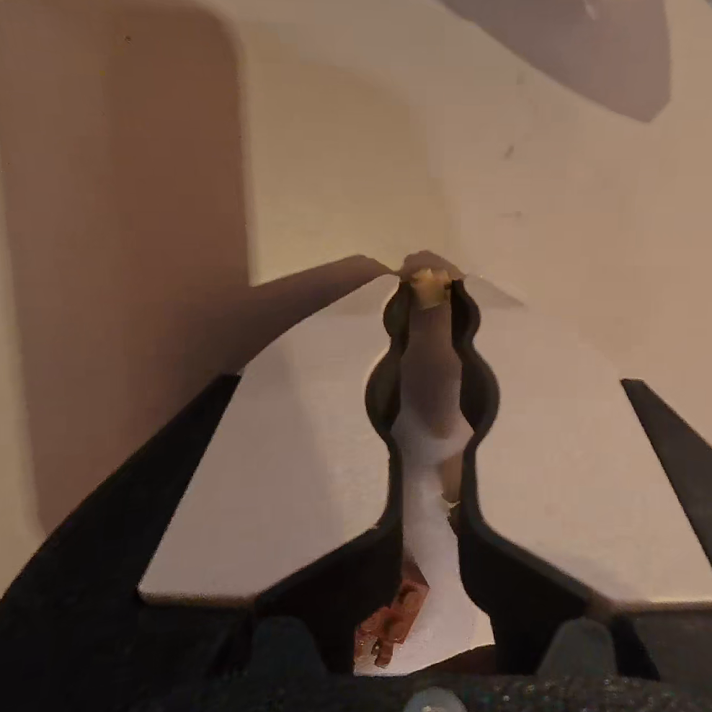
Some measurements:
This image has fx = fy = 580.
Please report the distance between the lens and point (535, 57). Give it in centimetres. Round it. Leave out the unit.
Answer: 14
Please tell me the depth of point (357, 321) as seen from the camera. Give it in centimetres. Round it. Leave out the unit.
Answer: 11
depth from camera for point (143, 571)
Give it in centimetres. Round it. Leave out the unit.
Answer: 7
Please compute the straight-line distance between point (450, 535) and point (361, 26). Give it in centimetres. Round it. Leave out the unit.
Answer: 13
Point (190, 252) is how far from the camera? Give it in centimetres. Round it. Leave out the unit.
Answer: 14
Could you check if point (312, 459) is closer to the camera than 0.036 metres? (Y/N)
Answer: N
